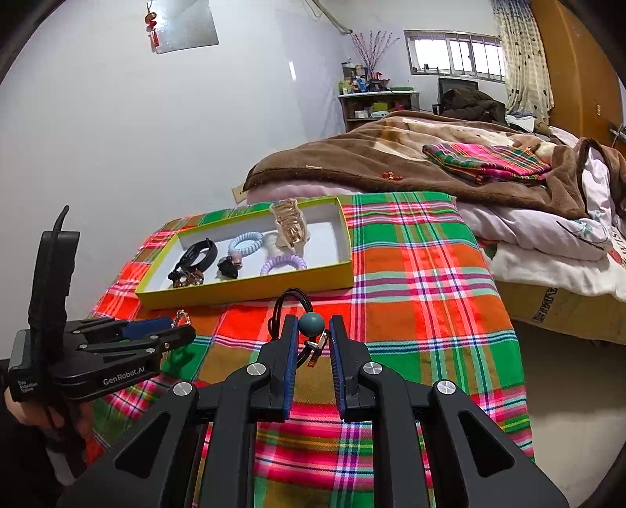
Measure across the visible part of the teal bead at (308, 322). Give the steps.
True size ≈ 1.3 cm
Edge pixels: (302, 316), (320, 334)
Size in pixels = √((320 - 302)² + (334 - 316)²) = 25 px
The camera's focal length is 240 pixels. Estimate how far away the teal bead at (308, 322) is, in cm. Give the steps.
Distance from the camera = focal length · true size / size in pixels = 240 · 1.3 / 25 = 12.5 cm
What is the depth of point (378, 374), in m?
0.072
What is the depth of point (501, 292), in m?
0.389
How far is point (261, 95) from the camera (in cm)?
122.1
